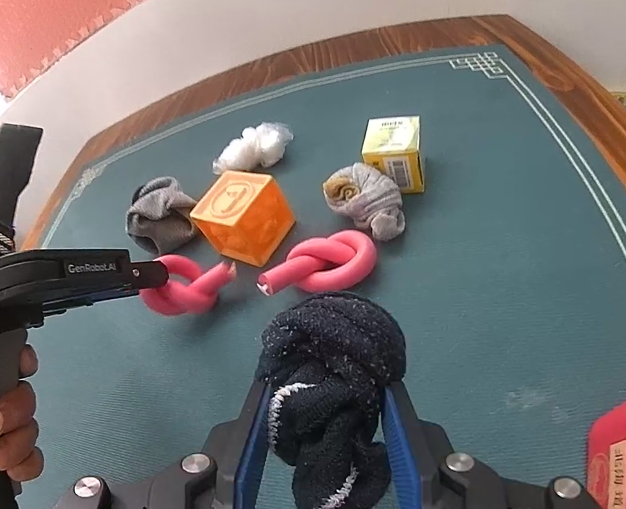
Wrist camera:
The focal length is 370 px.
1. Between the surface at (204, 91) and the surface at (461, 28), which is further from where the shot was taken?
the surface at (204, 91)
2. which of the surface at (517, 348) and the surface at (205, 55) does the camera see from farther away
the surface at (205, 55)
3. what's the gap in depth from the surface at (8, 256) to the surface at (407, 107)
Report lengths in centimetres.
approx. 26.4cm
